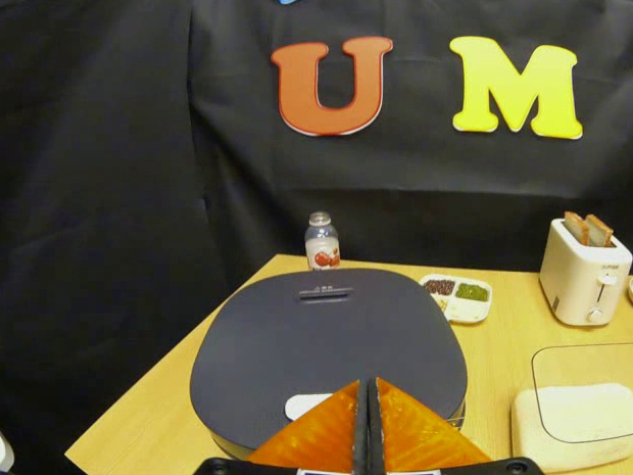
Q: Does the rice cooker at <329, 350> fall at a range of less than 270 mm from the camera? (Y/N)
A: Y.
Q: What's the distance to the spot at pixel <441, 304> from the camera position?
A: It's roughly 532 mm from the lens.
Q: Find the depth of the wooden table at <157, 430>.
A: Approximately 329 mm.
Q: Compute the depth of the spot at pixel <259, 150> in camera coordinates.
A: 825 mm or so.
Q: Tell me how far into the scene the spot at pixel <572, 449> sits, measured from the camera.
A: I'd estimate 182 mm.
Q: Which is the more distant of the spot at pixel <240, 315> and the spot at pixel <364, 200>?
A: The spot at pixel <364, 200>, by depth.
